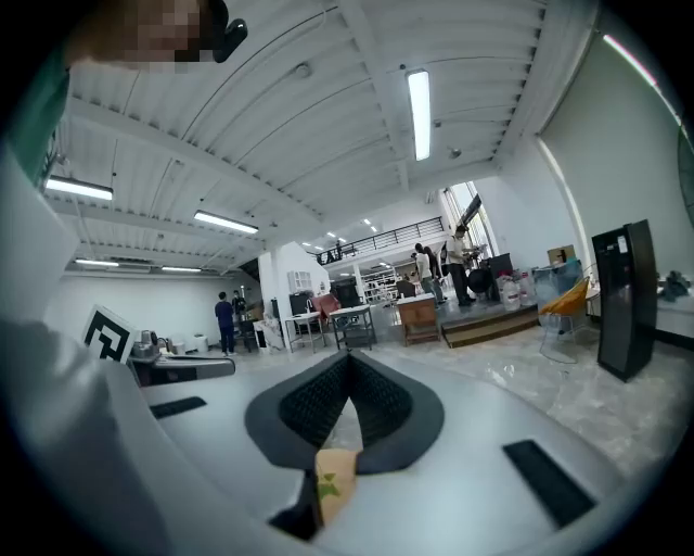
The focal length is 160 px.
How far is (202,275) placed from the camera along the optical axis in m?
4.736

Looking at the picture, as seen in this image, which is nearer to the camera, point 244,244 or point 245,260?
point 244,244

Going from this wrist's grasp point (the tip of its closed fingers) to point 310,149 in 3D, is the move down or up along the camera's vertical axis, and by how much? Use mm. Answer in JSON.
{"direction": "up", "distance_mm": 1654}

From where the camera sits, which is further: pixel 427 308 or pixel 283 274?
pixel 283 274

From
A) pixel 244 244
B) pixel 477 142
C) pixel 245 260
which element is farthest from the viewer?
pixel 245 260

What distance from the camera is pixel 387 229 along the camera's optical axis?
20.639 feet

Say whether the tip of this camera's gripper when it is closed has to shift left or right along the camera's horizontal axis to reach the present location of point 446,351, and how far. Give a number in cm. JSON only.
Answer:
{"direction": "right", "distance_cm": 143.2}

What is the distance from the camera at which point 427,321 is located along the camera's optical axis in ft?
8.351

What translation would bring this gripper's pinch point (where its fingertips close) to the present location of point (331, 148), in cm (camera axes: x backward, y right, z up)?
(-179.8, -23.7, 170.1)

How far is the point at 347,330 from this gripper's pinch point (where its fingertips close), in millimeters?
3653

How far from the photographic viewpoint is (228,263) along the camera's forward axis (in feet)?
16.603

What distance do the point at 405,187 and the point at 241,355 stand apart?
5686mm

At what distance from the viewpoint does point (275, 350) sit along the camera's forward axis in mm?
3799

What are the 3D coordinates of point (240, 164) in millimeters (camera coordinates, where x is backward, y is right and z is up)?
(-1722, -1466, 1416)

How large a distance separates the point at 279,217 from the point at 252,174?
148.8cm

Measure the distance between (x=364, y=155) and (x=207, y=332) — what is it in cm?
715.9

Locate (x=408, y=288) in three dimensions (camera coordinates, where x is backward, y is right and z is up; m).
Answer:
(-3.069, 1.153, -0.359)

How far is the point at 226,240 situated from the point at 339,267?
410.3cm

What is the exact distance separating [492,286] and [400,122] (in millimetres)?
3474

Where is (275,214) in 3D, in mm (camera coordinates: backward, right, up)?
(-3264, -1591, 1203)

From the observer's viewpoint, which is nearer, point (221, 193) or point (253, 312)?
point (221, 193)

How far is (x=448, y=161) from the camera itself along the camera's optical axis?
7.921 feet

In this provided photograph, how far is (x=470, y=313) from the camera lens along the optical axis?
2.707 metres

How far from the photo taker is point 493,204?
3041mm

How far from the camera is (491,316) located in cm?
219.2

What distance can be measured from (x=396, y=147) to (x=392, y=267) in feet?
15.697

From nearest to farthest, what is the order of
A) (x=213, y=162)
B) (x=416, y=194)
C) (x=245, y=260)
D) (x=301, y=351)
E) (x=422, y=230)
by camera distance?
(x=213, y=162), (x=416, y=194), (x=301, y=351), (x=245, y=260), (x=422, y=230)
